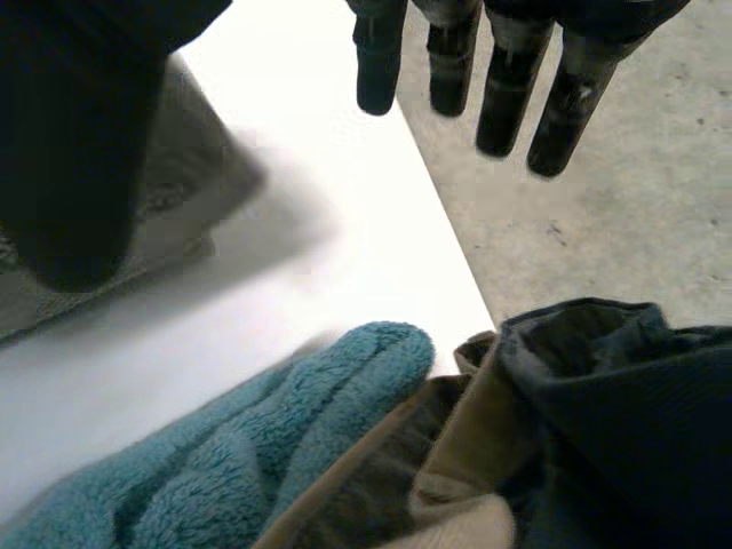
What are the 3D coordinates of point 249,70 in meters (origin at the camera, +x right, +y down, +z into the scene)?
(-0.069, -0.124, 0.278)

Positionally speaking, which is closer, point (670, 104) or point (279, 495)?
point (279, 495)

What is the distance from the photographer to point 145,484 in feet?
0.398

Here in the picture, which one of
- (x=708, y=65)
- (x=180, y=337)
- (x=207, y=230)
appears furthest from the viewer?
(x=708, y=65)

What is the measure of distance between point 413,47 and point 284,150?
301 mm

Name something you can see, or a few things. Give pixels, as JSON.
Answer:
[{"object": "tan garment", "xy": [458, 469]}, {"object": "grey towel", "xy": [172, 195]}]

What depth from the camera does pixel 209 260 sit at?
20.5 centimetres

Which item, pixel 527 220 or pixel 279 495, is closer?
pixel 279 495

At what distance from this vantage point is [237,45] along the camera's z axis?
0.900 feet

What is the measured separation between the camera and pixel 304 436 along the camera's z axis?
0.136 meters

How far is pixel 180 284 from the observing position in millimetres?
188

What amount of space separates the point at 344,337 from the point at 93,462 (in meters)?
0.097

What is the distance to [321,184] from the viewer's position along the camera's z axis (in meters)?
0.311

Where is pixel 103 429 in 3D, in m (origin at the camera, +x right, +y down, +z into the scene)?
(-0.082, 0.051, 0.143)

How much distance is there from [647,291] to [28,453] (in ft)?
1.782

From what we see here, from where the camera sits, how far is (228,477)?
0.374 feet

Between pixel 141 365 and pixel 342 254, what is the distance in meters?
0.164

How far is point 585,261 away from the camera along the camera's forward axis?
1.648ft
